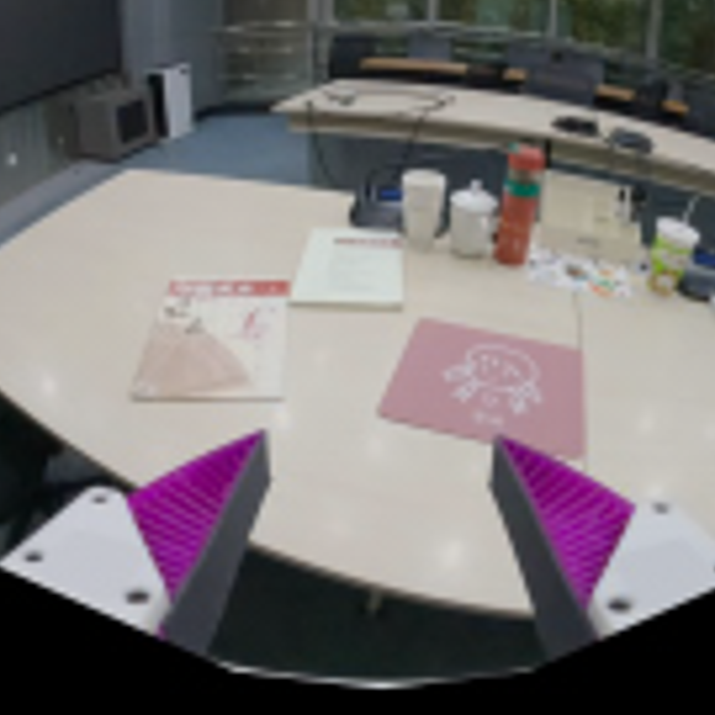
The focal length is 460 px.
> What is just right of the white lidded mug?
a red-orange bottle
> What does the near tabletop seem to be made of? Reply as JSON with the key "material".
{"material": "wood or wood laminate"}
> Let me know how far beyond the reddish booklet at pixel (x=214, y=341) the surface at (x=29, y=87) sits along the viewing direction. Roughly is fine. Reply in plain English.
The surface at (x=29, y=87) is 2022 mm farther back.
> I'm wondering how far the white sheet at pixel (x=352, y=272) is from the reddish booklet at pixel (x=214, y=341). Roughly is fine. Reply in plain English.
Best guess: 271 mm.
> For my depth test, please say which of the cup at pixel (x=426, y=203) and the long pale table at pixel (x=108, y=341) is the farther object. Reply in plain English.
I think the cup.
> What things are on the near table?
booklets, pink mat, cups, lidded mug, bottle, pale box, patterned sheet, dark devices
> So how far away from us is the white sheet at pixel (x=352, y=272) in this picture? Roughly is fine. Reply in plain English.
795 mm or so.
